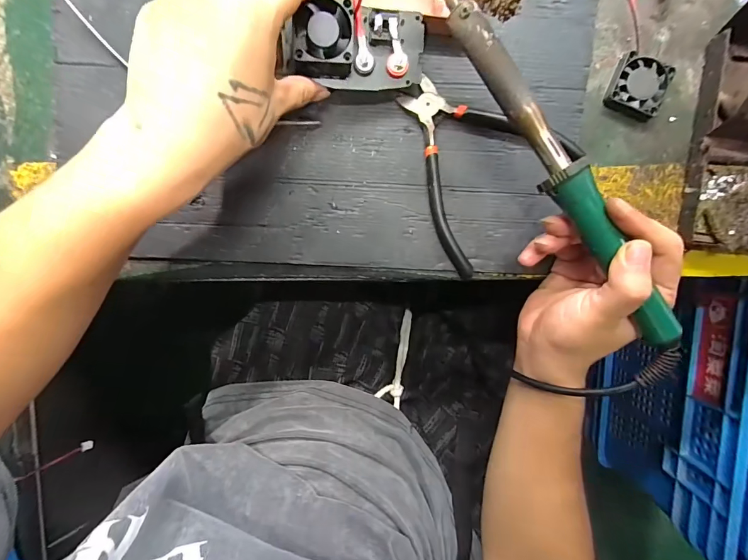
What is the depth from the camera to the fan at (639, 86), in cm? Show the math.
Edges: (651, 57), (626, 116)
Real size across the view ≈ 5.0 cm
Apparent size = √((651 - 626)² + (116 - 57)²) = 64 px
Focal length ≈ 380 px
Distance = focal length · real size / apparent size = 380 · 5.0 / 64 = 29.7 cm
